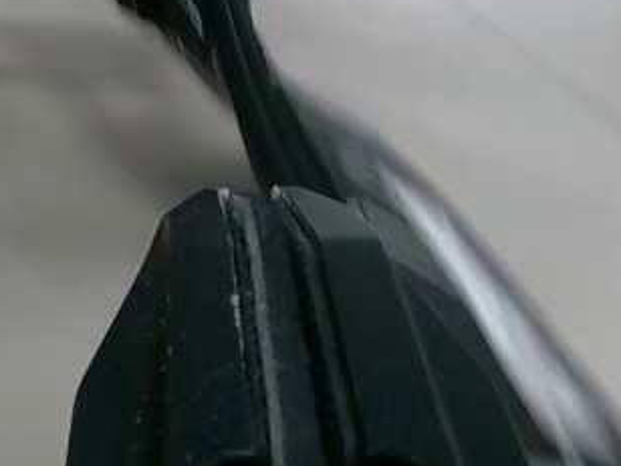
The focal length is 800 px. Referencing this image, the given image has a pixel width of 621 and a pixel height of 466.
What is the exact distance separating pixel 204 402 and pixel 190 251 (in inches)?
0.67

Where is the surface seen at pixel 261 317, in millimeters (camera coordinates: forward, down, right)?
(69, 7, -4)

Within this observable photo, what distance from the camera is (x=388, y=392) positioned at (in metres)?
0.07

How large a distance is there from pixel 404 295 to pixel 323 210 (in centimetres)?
1.3

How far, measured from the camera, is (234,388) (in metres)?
0.06

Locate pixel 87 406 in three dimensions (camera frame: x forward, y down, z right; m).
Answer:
(0.063, 0.014, -0.018)

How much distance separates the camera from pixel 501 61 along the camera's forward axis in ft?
1.34

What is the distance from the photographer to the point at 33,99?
251mm

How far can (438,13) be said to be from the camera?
0.44 metres

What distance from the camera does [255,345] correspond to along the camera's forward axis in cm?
6.7

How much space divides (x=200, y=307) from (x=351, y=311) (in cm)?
1.3

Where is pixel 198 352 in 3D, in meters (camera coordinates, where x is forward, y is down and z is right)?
(0.065, 0.009, -0.009)

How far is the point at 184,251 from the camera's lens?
0.07m

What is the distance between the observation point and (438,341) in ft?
0.23

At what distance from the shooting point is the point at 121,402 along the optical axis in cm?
6.3
